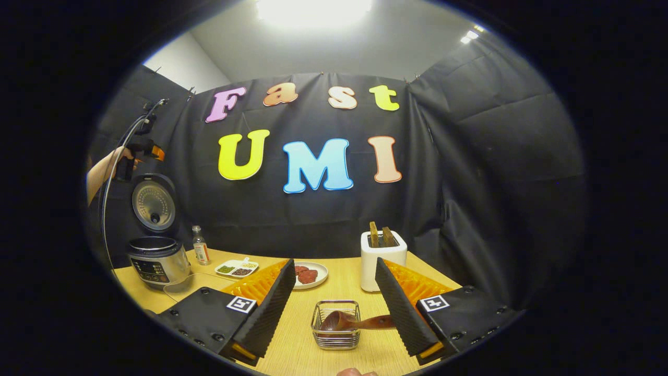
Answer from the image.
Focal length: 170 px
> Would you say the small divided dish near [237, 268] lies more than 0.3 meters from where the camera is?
yes
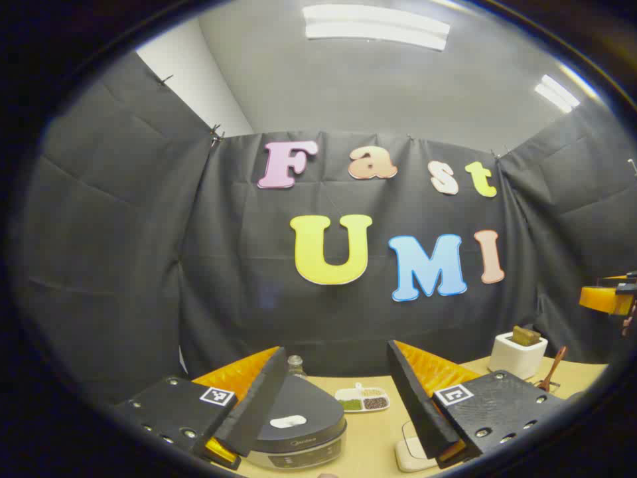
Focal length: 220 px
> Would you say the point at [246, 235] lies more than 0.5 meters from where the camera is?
yes
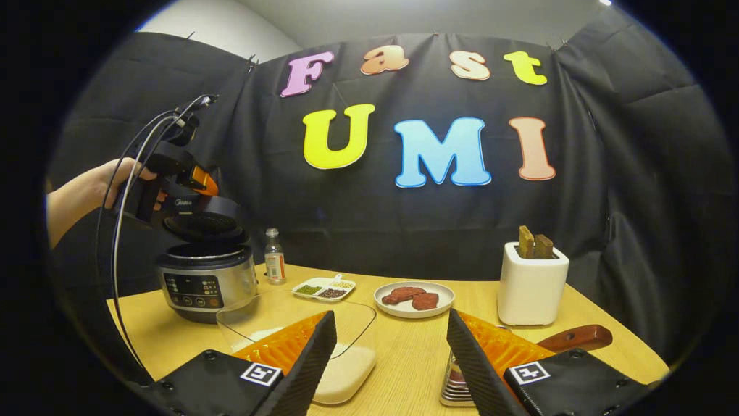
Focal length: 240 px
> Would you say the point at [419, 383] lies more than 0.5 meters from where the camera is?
no
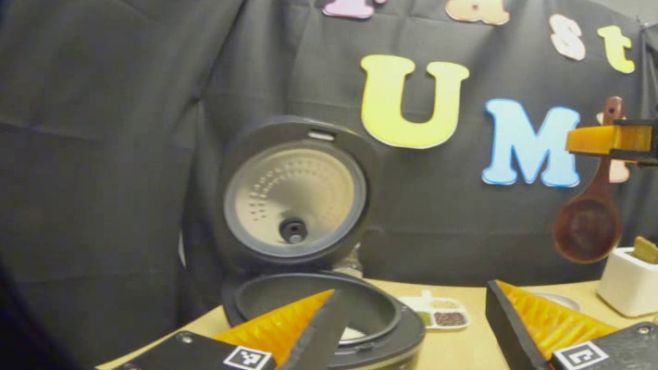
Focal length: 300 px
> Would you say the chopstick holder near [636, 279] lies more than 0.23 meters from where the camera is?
yes
